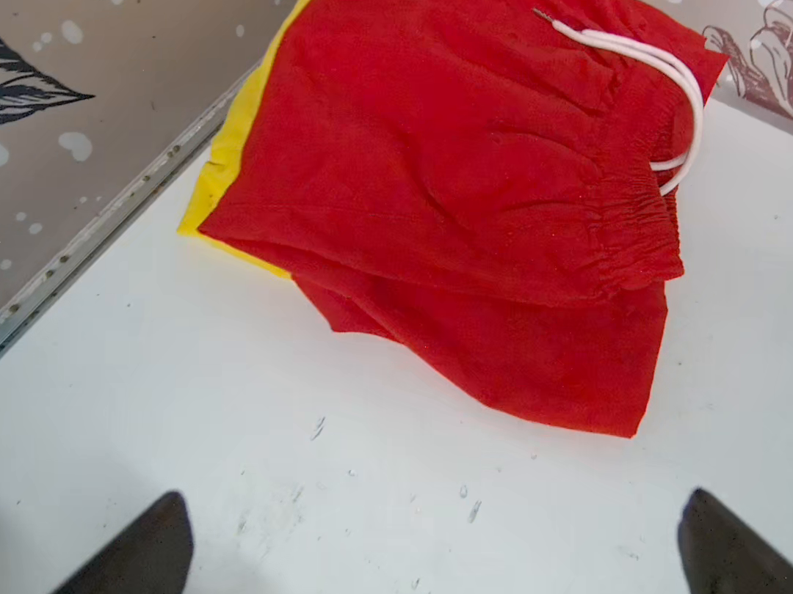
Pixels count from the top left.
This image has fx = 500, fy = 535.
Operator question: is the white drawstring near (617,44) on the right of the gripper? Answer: Yes
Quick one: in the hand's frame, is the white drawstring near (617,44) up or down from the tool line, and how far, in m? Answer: 0.047 m up
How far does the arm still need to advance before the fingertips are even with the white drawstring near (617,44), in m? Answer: 0.261 m
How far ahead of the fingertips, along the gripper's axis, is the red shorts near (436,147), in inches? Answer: 8.7 in
